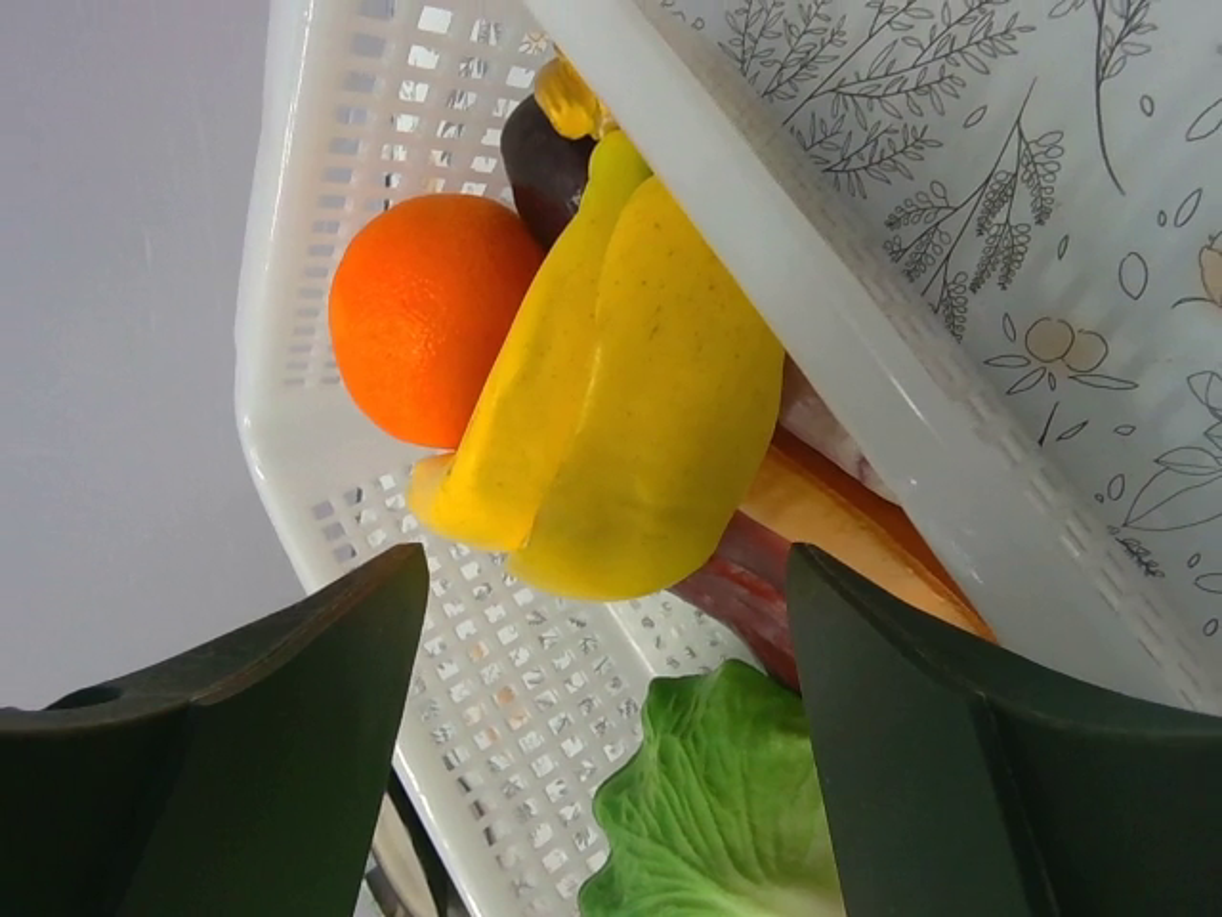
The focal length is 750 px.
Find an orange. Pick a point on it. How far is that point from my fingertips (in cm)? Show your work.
Where the fingertips would meet: at (604, 563), depth ≈ 14.9 cm
Orange: at (430, 281), depth ≈ 19.2 cm
Forward = object depth − fingertip depth = 19.2 − 14.9 = 4.3 cm
Right of the fingertips ≈ -4.5 cm
Down from the fingertips ≈ -6.7 cm
Total distance = √(forward² + right² + down²) = √(4.3² + (-4.5)² + (-6.7)²) = 9.1 cm
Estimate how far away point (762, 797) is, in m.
0.20
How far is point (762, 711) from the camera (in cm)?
22.0
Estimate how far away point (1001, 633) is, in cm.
10.0
